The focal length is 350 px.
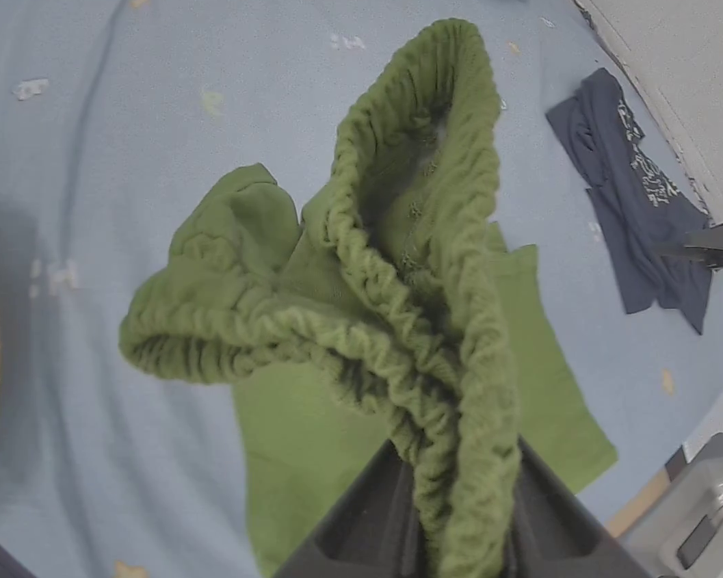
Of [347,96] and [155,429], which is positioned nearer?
[155,429]

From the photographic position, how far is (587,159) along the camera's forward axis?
454 millimetres

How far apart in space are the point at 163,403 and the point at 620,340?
1.609 ft

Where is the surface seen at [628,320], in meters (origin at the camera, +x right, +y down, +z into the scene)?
(0.350, 0.053, 0.387)

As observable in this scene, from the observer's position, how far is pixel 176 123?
1.105ft

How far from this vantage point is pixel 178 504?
247mm

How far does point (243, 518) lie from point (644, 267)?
55.9 cm

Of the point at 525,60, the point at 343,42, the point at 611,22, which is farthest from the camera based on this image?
the point at 611,22

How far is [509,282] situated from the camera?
1.151 ft

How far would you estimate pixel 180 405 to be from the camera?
0.270 metres

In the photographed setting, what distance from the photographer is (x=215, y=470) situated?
26.1 cm

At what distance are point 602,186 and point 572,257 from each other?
15.8 cm

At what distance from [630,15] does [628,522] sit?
1.114 meters

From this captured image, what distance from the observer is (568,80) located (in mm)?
535

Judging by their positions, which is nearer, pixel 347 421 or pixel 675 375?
pixel 347 421

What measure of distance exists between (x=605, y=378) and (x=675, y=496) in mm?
206

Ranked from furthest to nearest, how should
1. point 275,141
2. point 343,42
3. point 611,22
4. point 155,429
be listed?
point 611,22, point 343,42, point 275,141, point 155,429

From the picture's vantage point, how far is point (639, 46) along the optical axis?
1.925 ft

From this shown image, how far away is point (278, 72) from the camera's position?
0.384m

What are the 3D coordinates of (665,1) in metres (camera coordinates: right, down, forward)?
(0.694, -0.694, 0.468)

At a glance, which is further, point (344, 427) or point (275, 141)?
point (275, 141)

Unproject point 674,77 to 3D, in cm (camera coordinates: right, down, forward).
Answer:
(72.2, -50.0, 52.9)

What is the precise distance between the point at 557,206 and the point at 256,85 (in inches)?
16.24
